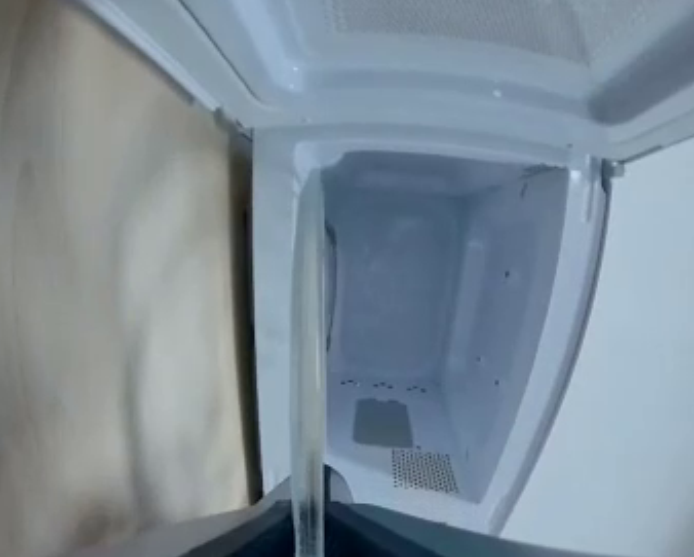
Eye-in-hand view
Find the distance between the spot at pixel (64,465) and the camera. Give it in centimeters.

6.9

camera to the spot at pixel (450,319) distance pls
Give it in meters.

0.442

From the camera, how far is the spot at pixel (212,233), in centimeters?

18.4

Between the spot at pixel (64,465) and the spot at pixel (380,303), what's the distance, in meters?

0.417

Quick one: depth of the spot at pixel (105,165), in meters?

0.097

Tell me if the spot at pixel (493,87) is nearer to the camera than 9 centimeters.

Nope.

